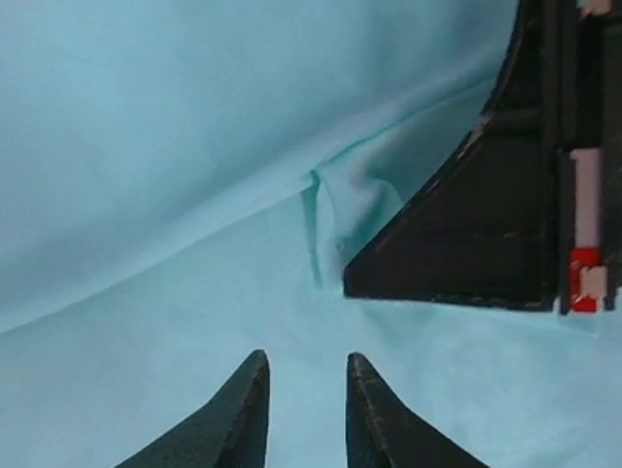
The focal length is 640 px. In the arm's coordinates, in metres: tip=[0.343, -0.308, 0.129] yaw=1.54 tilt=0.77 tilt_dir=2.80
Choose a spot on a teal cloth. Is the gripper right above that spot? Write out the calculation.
Teal cloth: at (66, 190)
Spot straight below the gripper: (228, 299)
Gap right in the picture: about -0.059 m
Gap up in the picture: about 0.042 m
Picture right, in the arm's axes = (cos(yaw), sin(yaw)) = (cos(1.54), sin(1.54)) = (0.031, 1.000)
Picture up, in the arm's axes = (-sin(yaw), cos(yaw)) = (-1.000, 0.031)
Move = gap right * picture right + gap up * picture up = -0.059 * (0.031, 1.000) + 0.042 * (-1.000, 0.031) = (-0.044, -0.058) m
Goal = tip + move = (0.343, -0.308) + (-0.044, -0.058) = (0.299, -0.366) m
Distance to move = sqrt((-0.044)^2 + (-0.058)^2) = 0.073 m
Lined up (within 0.02 m)? 0.073 >= 0.02, so no
